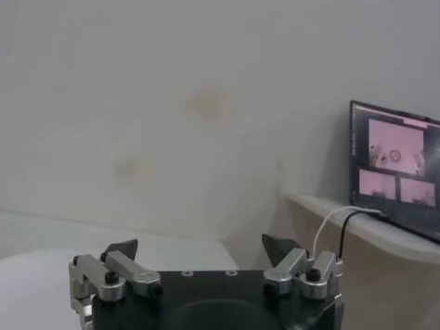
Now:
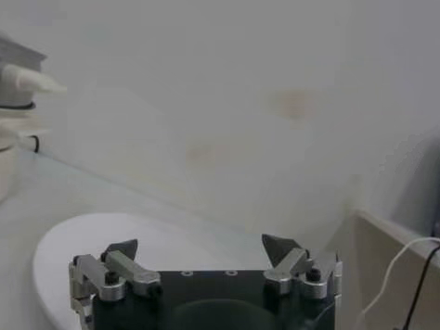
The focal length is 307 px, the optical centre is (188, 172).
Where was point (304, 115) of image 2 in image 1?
[218, 114]
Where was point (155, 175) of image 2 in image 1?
[84, 201]
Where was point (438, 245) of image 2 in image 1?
[353, 211]
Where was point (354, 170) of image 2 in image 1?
[275, 156]
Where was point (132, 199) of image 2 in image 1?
[61, 231]
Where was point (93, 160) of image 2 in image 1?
[14, 199]
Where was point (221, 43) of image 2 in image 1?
[122, 57]
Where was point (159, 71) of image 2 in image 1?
[65, 96]
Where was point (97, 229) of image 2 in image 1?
[11, 273]
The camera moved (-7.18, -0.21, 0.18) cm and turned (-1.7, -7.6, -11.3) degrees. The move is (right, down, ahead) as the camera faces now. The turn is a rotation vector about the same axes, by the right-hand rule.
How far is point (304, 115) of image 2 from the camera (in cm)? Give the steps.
Same point in image 1: (218, 114)
Lens distortion: small
Corrected for the turn = (218, 114) rotated by (1.7, 7.6, 11.3) degrees = (272, 114)
Shift in x = 272 − 304 = -32 px
Pixels from centre = 272 − 188 = 84 px
Depth = (focal length × move right − pixels from centre × move ahead) / shift = (307 × (-7.18) − 84 × 0.18) / (-32) = (-2204.26 − 15.12) / (-32) = -2219.38 / (-32) = 69.4 cm
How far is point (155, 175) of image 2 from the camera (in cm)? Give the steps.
Same point in image 1: (84, 201)
Lens distortion: small
Corrected for the turn = (84, 201) rotated by (1.7, 7.6, 11.3) degrees = (125, 175)
Shift in x = 125 − 155 = -30 px
Pixels from centre = 125 − 188 = -63 px
Depth = (focal length × move right − pixels from centre × move ahead) / shift = (307 × (-7.18) − (-63) × 0.18) / (-30) = (-2204.26 − (-11.34)) / (-30) = -2192.92 / (-30) = 73.1 cm
